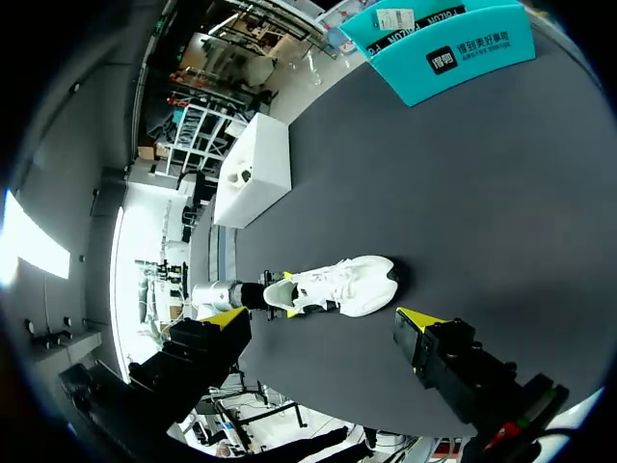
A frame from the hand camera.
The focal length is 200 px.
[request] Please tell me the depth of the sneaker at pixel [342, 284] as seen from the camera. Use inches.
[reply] I'd estimate 12.8 inches.
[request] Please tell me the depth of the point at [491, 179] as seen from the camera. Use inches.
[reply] I'd estimate 9.1 inches.
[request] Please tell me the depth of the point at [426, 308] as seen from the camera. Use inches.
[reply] I'd estimate 11.5 inches.
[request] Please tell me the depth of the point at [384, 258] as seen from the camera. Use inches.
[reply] I'd estimate 12.7 inches.
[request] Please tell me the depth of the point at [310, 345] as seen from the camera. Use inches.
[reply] I'd estimate 18.7 inches.
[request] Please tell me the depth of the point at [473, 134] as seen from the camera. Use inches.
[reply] I'd estimate 9.7 inches.
